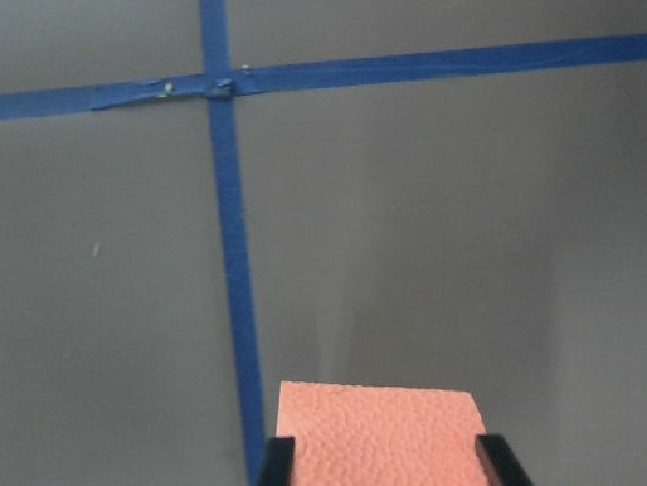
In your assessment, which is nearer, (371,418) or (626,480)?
(371,418)

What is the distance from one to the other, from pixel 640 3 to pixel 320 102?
5.00 inches

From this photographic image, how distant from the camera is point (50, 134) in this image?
0.23 m

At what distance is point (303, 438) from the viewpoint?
150 millimetres

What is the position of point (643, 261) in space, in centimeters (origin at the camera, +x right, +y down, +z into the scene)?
(12.5, 0.7, 22.5)

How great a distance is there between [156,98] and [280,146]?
5.2 cm

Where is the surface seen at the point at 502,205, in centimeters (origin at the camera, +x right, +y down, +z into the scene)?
(7.0, -1.4, 22.7)

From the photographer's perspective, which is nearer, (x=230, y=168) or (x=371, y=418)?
(x=371, y=418)

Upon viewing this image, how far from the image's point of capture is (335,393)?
0.568 feet

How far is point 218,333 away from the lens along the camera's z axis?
0.771 ft

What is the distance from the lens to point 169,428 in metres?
0.24

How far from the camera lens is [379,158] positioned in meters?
0.23

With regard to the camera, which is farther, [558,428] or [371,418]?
[558,428]

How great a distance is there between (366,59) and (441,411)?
13.5 cm

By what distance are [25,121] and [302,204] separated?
11.4 centimetres

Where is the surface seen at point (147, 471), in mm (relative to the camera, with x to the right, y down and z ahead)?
(-72, 94, 239)

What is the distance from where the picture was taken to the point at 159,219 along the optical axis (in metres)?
0.23

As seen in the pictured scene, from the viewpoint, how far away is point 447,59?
0.23 meters

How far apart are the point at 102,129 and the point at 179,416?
11.9cm

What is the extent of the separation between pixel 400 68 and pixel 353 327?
103 millimetres

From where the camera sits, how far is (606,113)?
0.22 meters
